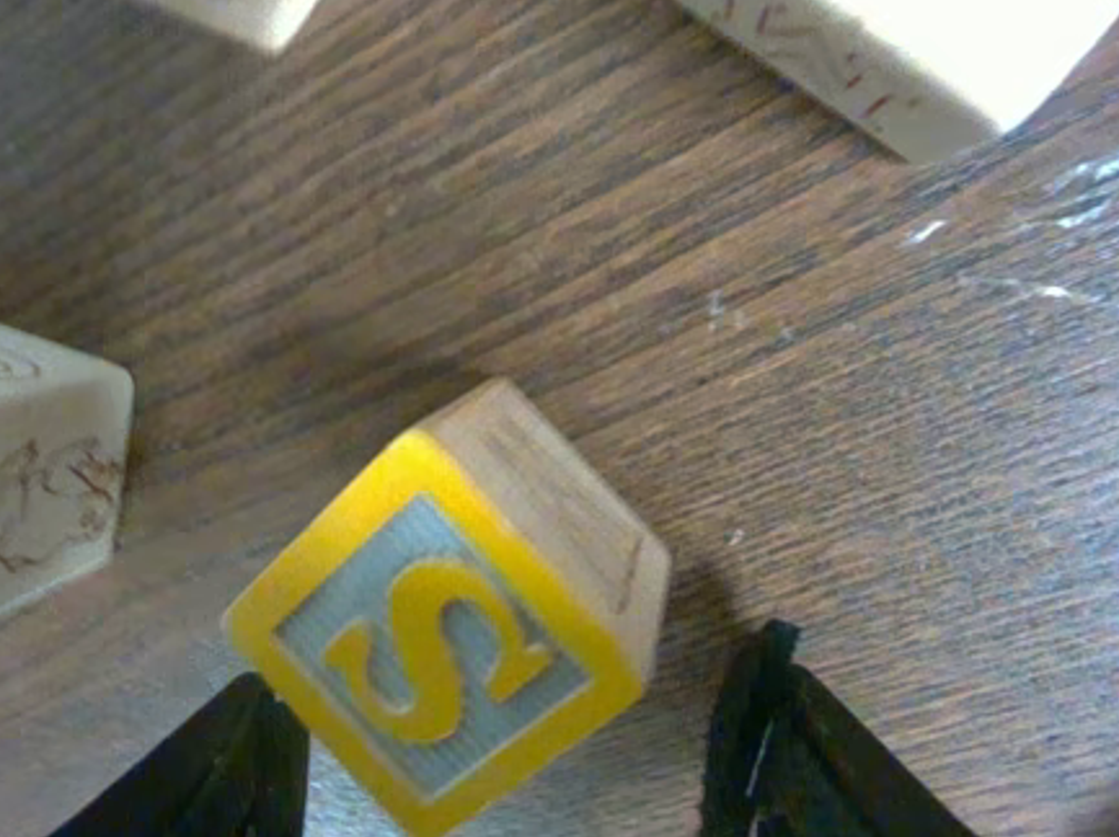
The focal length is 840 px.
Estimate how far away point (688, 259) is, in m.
0.10
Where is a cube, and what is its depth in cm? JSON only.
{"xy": [443, 626], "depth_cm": 7.4}
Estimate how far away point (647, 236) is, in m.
0.10
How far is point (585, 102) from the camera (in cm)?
9.6
